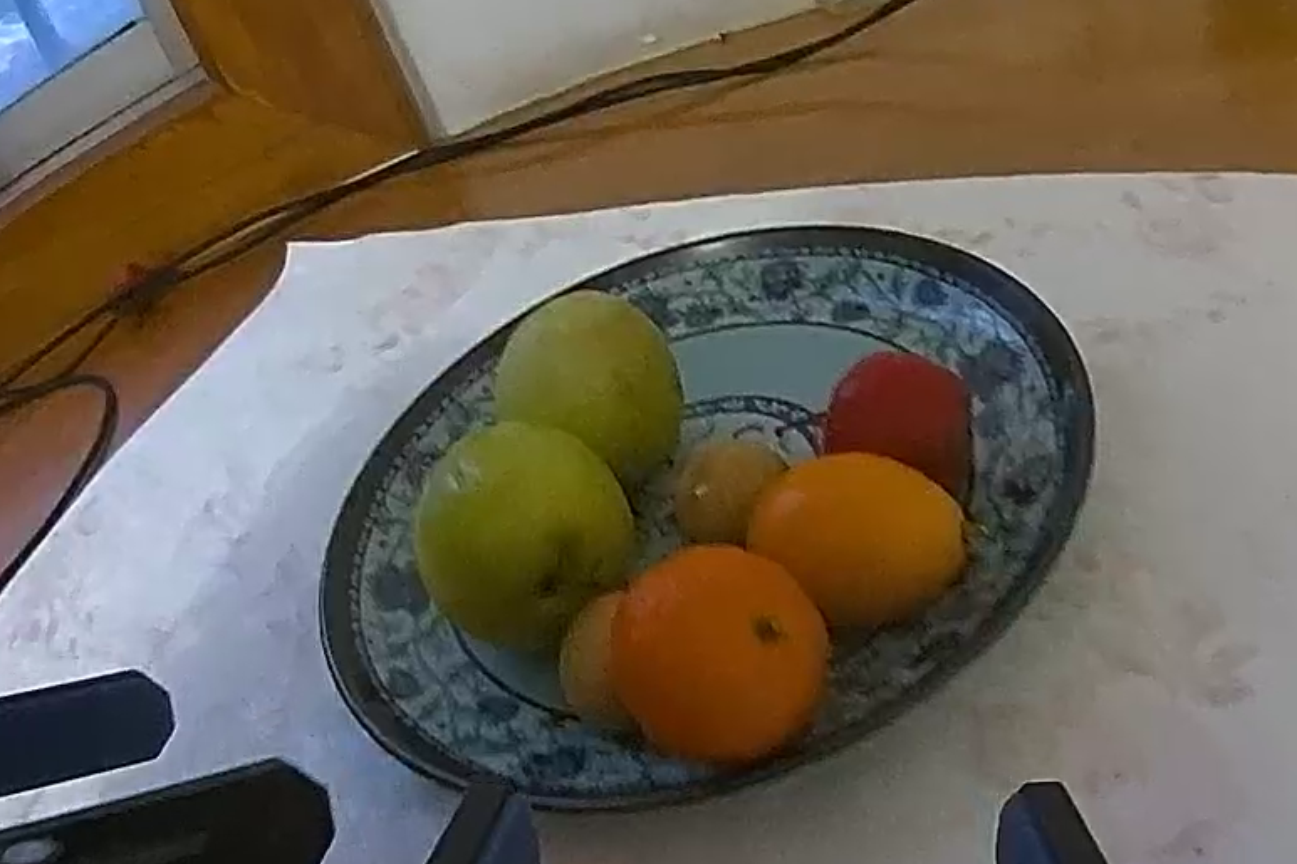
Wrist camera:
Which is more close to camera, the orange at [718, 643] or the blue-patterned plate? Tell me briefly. The orange, I think.
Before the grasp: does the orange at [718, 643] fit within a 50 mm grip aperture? Yes.
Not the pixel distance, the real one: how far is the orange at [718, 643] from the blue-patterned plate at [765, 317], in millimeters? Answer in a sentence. It's about 136 mm.
